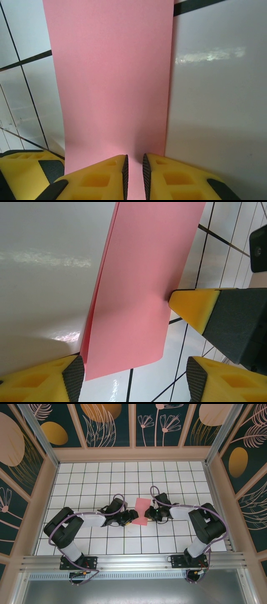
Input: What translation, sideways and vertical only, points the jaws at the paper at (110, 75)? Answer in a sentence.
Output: Centering the claw on the paper at (110, 75) means moving it 1.5 centimetres to the left and 4.5 centimetres up.
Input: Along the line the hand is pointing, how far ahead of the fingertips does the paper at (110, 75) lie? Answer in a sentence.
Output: The approach-axis offset between the TCP and the paper at (110, 75) is 2.0 centimetres.
